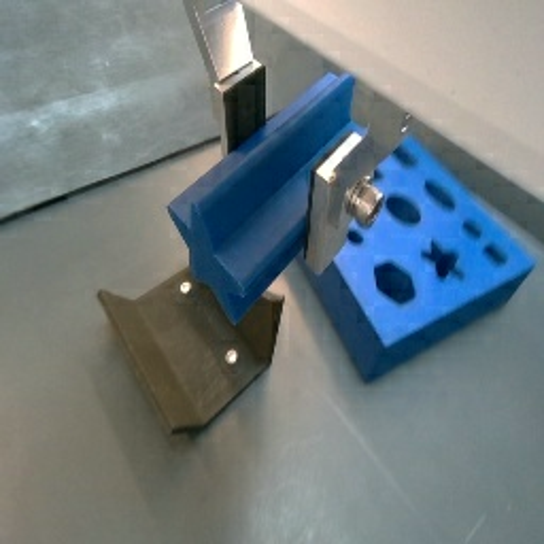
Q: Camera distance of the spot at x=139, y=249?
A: 36.4 centimeters.
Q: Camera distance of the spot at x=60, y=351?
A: 29.0 centimeters.
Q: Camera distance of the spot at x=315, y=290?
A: 36.5 centimeters.
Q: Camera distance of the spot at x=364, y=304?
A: 29.9 centimeters.
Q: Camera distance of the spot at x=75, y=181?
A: 39.0 centimeters.
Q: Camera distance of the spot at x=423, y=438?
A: 29.3 centimeters.
